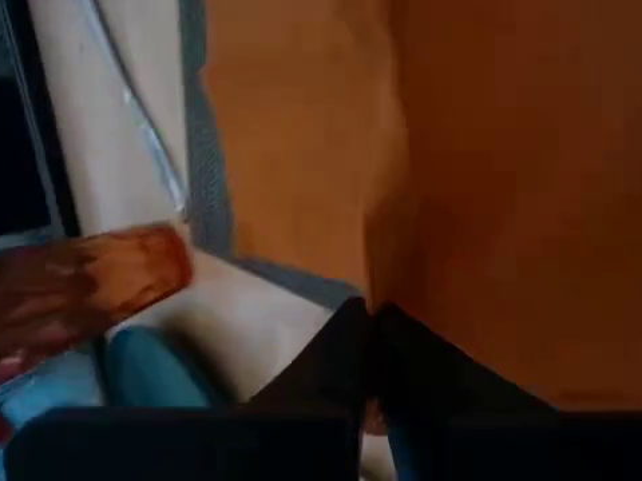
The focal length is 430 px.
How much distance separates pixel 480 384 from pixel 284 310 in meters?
0.241

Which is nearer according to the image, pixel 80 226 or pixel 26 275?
pixel 26 275

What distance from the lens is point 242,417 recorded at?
0.035 m

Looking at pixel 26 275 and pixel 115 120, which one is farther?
pixel 115 120

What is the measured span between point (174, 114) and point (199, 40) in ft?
0.202

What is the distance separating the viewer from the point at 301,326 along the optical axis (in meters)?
0.291

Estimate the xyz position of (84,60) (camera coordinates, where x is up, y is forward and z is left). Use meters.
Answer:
(0.158, 0.382, 0.208)

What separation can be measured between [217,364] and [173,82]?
229mm

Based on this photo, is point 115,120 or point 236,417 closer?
point 236,417

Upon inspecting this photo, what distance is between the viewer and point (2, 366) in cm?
25.1

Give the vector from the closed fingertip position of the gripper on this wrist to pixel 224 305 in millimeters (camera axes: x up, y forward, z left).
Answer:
(-31, 234, 88)

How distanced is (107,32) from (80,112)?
0.098 metres

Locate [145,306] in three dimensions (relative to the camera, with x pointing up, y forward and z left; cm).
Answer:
(-5.1, 33.4, 13.5)

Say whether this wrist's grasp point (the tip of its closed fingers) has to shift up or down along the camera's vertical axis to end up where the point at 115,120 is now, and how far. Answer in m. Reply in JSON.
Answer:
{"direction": "up", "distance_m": 0.124}

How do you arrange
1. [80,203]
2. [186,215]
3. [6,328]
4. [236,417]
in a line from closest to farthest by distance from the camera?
1. [236,417]
2. [6,328]
3. [186,215]
4. [80,203]

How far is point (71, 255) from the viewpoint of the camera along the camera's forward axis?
29.5 cm

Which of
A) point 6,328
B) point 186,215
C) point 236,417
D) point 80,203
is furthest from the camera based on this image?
point 80,203

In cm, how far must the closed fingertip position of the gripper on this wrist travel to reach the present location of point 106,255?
26.2

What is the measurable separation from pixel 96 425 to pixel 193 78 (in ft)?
0.966

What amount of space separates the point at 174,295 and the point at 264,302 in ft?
0.401

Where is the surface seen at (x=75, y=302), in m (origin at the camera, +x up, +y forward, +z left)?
(-0.041, 0.287, 0.163)

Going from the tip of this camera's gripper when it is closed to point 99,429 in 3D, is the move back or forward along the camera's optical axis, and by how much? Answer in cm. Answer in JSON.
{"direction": "back", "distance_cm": 7.5}

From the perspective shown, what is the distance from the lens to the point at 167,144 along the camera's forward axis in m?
0.334

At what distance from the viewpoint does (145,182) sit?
371 millimetres

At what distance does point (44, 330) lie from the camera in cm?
27.1

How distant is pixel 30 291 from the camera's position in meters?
0.269

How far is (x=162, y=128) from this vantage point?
33.3 cm
